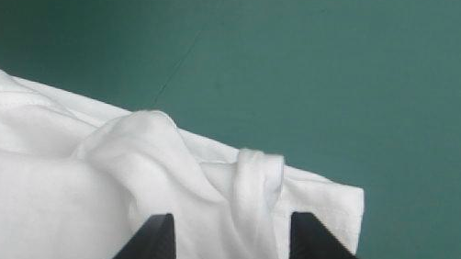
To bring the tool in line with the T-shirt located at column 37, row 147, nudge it left.
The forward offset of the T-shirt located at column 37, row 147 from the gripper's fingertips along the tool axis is 0.067 metres.
